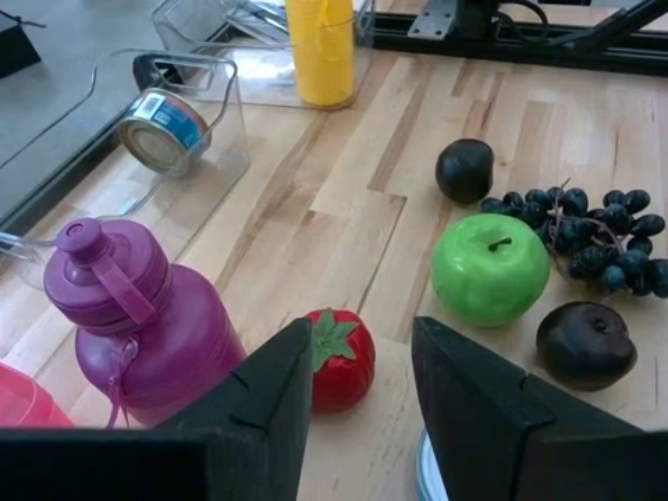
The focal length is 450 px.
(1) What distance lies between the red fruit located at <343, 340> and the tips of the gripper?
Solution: 17.5 centimeters away.
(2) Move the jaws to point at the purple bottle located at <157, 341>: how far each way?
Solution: 8.3 centimeters to the left and 4.8 centimeters down in the gripper's own frame.
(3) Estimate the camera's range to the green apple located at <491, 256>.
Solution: I'd estimate 30.1 centimeters.
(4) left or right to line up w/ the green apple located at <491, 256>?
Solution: It's right for the green apple located at <491, 256>.
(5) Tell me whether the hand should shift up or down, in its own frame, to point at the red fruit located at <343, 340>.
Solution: To aim directly at the red fruit located at <343, 340>, the end effector must shift, in its own frame, down.
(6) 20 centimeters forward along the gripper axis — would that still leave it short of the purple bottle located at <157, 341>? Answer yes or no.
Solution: No.
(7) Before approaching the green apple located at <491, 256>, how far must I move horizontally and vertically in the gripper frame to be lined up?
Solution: The sideways and vertical offset from the gripper's axis to the green apple located at <491, 256> is 10.2 centimeters to the right and 4.9 centimeters down.
